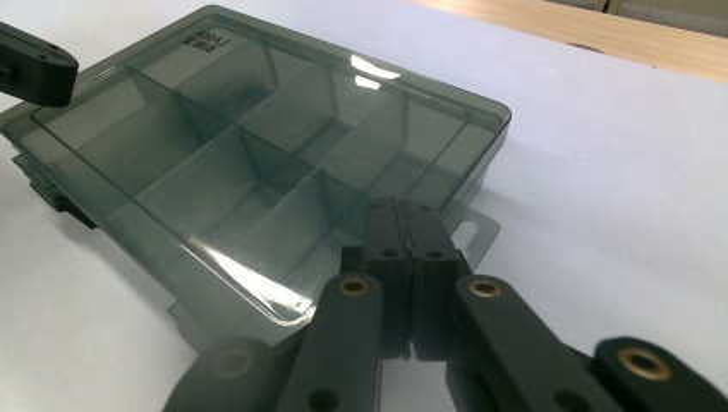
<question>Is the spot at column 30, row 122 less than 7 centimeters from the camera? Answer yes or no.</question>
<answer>no</answer>
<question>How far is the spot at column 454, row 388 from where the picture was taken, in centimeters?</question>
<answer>7.0 centimeters</answer>
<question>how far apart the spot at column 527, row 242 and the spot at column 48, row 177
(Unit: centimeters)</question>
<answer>20.7 centimeters</answer>
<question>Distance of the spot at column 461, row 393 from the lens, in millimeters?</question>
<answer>66 millimeters</answer>
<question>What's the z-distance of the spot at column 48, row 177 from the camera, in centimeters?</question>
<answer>15.2 centimeters</answer>
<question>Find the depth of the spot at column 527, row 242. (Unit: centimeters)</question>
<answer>17.0 centimeters</answer>
